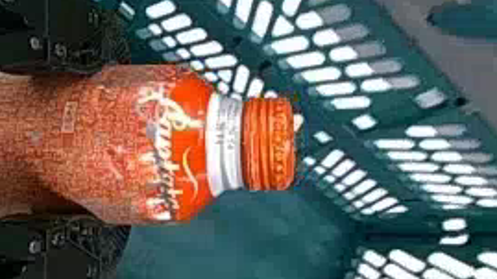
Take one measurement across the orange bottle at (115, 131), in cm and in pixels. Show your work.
Actual size ≈ 5.9 cm
Opposite edges: (115, 65), (115, 222)
Size in pixels = 222 - 65 = 157 px
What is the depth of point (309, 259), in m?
0.38
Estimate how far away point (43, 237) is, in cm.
12.3
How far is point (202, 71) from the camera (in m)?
0.32
